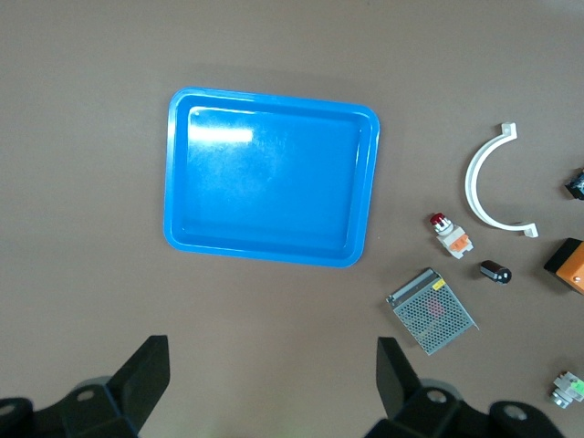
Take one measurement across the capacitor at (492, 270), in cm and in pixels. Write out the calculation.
Physical size ≈ 5.2 cm
Endpoints: (480, 265), (510, 279)
Size in pixels = √((510 - 480)² + (279 - 265)²) = 33 px
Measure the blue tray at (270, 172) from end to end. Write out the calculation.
Physical size ≈ 33.4 cm
Endpoints: (166, 167), (371, 188)
Size in pixels = √((371 - 166)² + (188 - 167)²) = 206 px
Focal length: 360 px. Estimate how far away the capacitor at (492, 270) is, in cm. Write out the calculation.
Depth = focal length × physical size / size in pixels = 360 × 5.2 / 33 = 56.7 cm
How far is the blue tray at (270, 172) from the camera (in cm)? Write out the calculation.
Depth = focal length × physical size / size in pixels = 360 × 33.4 / 206 = 58.4 cm
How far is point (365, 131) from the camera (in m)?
0.570
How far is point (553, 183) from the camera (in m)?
0.601
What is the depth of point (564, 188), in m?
0.603
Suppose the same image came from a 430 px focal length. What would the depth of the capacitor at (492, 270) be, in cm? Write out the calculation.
Depth = focal length × physical size / size in pixels = 430 × 5.2 / 33 = 67.8 cm
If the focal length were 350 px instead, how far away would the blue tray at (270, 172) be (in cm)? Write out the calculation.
Depth = focal length × physical size / size in pixels = 350 × 33.4 / 206 = 56.7 cm
